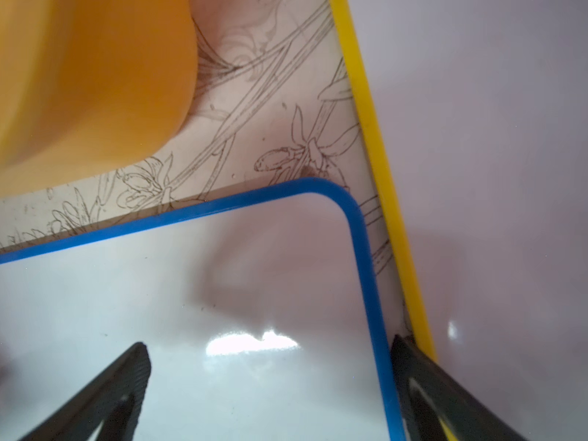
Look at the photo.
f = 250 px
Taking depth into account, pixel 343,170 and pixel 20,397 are 25 centimetres apart.
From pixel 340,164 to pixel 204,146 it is 6 centimetres.
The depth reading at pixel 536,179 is 9 centimetres.
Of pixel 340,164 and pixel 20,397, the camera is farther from pixel 20,397.
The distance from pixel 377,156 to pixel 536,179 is 5 centimetres.
